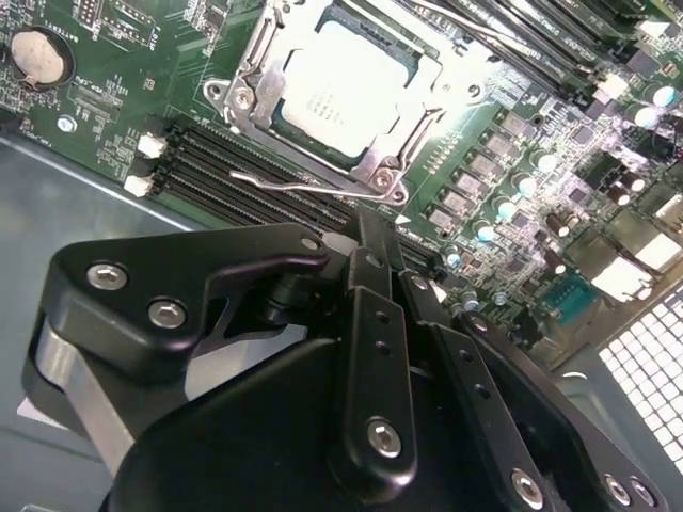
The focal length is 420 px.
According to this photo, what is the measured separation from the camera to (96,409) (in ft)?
0.217

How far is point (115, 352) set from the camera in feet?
0.219

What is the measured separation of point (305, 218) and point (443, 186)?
0.068 metres

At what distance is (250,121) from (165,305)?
13.0 centimetres

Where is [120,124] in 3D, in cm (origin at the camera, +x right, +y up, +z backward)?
(-9.9, 5.9, -18.9)

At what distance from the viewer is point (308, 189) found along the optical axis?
20.1cm

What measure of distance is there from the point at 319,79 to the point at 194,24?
55mm

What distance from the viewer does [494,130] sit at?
18.7cm

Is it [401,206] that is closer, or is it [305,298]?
[305,298]

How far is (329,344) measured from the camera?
0.290 ft

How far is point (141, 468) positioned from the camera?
0.170 feet

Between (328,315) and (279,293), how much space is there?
0.044 feet

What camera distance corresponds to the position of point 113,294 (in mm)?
68

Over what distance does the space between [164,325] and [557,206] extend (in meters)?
0.195

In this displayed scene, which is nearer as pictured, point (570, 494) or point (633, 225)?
point (570, 494)

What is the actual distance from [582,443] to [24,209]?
0.241 m

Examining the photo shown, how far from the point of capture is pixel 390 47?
0.167m

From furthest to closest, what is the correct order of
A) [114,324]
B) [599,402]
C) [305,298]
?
[599,402], [305,298], [114,324]

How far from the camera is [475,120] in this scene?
0.608 feet

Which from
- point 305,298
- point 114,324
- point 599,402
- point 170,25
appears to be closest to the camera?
point 114,324

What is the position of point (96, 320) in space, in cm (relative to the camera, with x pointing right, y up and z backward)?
(-3.8, -1.0, -6.5)

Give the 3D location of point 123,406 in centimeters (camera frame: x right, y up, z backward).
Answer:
(-3.3, -2.3, -6.4)
